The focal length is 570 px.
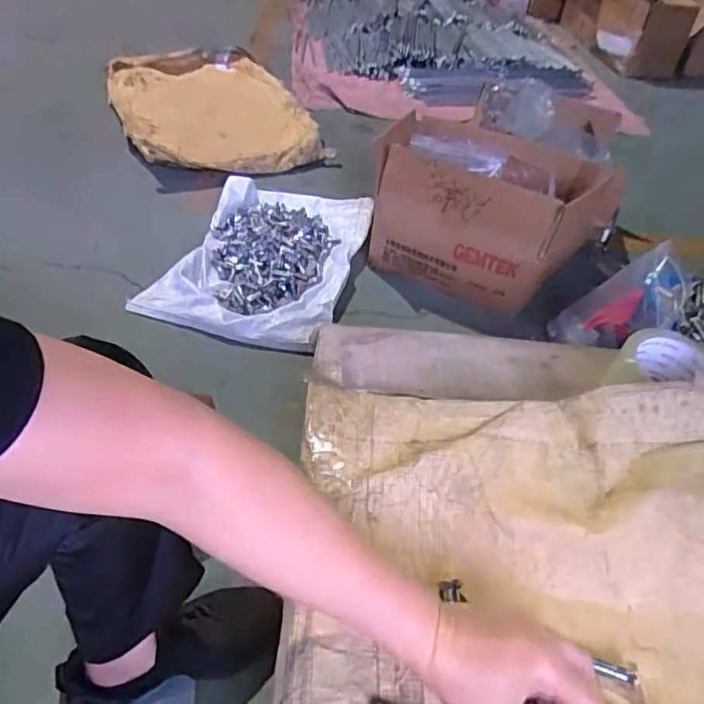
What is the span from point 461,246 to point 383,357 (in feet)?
1.847

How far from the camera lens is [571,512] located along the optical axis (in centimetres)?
47.1

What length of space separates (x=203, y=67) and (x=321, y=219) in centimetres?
97.5

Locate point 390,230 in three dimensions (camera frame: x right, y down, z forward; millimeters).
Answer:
(79, -251, 1175)

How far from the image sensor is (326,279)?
119.7 cm

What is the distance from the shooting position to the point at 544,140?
48.66 inches

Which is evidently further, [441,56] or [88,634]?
[441,56]

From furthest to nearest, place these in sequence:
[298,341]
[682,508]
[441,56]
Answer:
[441,56], [298,341], [682,508]

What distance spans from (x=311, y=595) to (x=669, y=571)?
11.78 inches

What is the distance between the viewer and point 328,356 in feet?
2.028

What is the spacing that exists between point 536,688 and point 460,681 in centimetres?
4.5

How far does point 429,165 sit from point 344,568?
0.870 metres

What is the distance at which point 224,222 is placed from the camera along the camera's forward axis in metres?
1.310

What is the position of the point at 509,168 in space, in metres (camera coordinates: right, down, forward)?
(0.327, -0.382, 1.185)

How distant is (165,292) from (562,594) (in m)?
0.912

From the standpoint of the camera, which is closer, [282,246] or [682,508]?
[682,508]

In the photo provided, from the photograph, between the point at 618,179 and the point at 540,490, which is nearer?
the point at 540,490

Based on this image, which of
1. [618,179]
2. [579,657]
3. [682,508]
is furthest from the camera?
[618,179]

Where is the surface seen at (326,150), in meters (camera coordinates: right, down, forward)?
(-0.071, -0.569, 1.608)

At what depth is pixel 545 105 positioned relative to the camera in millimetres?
1260

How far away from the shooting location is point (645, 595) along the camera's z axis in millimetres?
448

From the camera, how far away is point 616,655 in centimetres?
43.1

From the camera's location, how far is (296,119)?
1765mm
